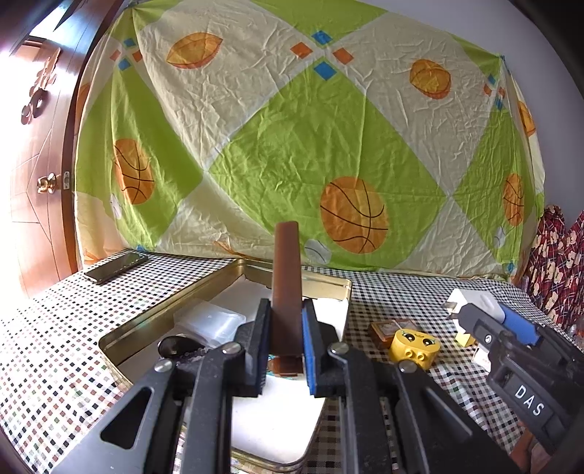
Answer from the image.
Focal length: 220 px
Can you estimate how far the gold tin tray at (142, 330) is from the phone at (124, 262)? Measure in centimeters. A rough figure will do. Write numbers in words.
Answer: Thirty centimetres
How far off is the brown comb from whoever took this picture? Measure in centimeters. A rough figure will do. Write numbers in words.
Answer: Twelve centimetres
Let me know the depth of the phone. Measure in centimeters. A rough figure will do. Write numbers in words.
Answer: Forty centimetres
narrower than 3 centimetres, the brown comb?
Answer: Yes
